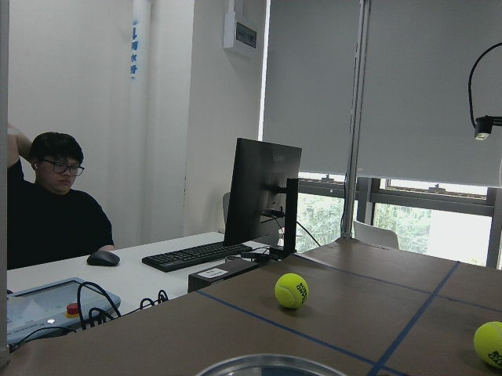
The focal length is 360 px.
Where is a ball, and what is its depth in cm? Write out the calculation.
Position in the image: (292, 287)
Endpoints: (291, 273), (291, 308)
Apparent size = 308 - 273 = 35 px
True size ≈ 6.6 cm
Depth = focal length * true size / apparent size = 360 * 6.6 / 35 = 67.9 cm
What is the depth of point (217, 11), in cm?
252.8
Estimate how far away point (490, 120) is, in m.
0.729
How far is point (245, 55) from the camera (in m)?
2.759
